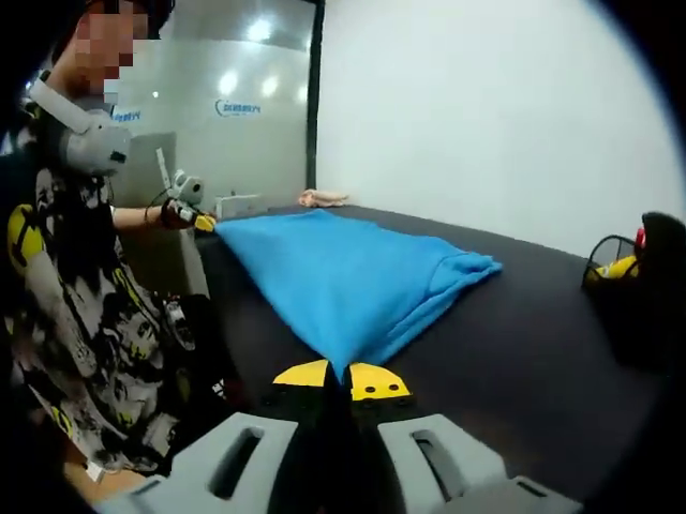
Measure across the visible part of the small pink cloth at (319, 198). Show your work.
Physical span ≈ 20.7 cm
Opposite edges: (299, 198), (346, 198)
Span in the image = 346 - 299 = 47 px
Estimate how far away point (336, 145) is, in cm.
106.2
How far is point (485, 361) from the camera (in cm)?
12.3
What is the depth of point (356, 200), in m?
1.03
